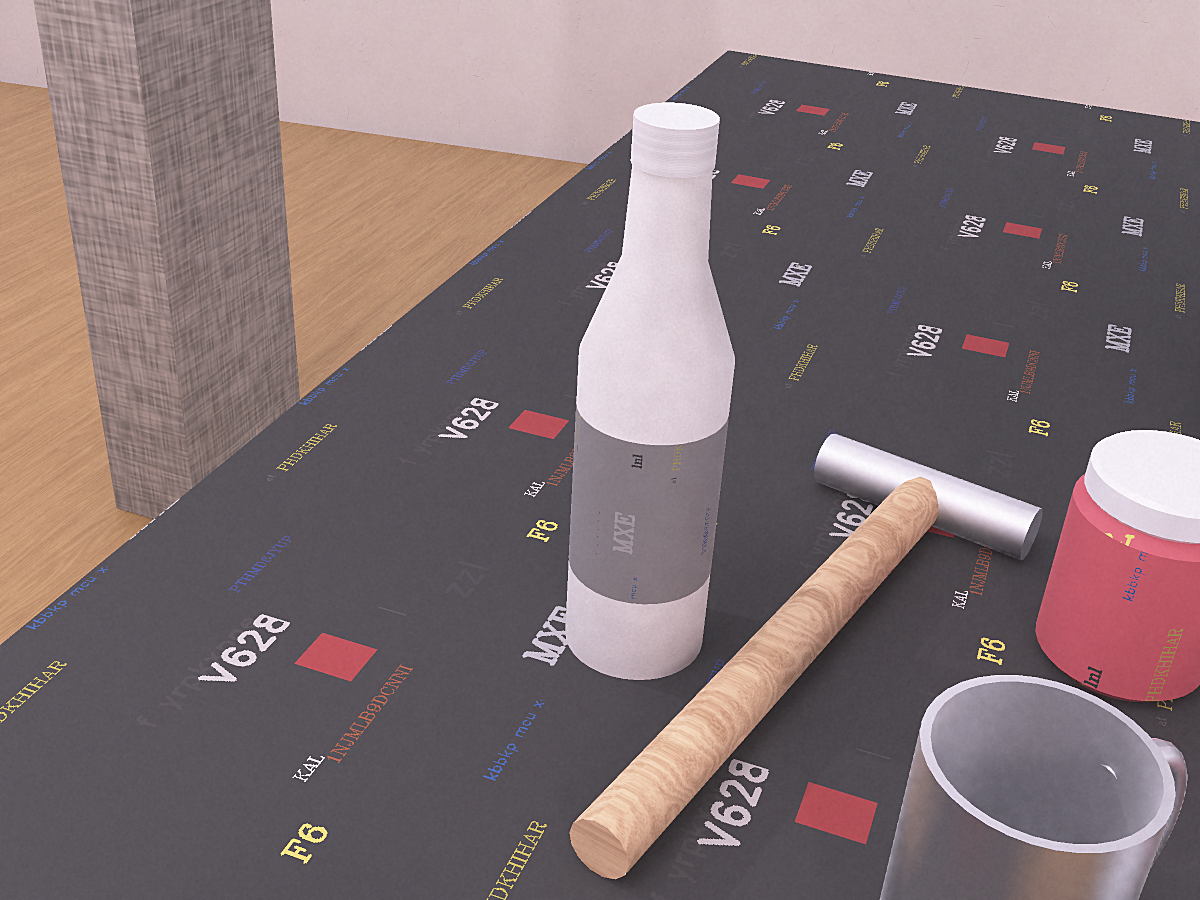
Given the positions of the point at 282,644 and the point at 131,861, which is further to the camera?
the point at 282,644

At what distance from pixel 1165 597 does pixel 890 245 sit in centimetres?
49.8

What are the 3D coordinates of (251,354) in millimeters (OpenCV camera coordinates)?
(-445, -122, 1720)

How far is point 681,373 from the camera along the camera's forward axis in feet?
1.614

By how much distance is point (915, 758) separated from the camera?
0.385 metres

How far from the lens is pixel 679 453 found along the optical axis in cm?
50.8

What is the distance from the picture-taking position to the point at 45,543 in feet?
5.469

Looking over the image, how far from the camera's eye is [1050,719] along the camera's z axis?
0.408m

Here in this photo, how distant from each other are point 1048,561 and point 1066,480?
0.081m

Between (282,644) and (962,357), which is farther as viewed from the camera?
(962,357)

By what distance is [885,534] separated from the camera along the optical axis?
622 mm

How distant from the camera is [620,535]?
528 millimetres

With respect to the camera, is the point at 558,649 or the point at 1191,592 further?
the point at 558,649

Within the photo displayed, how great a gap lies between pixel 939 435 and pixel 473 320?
0.962 feet

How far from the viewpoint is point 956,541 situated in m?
0.663

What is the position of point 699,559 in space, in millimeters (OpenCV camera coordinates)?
(40, 44, 544)

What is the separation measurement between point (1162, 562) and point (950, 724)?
17.1cm
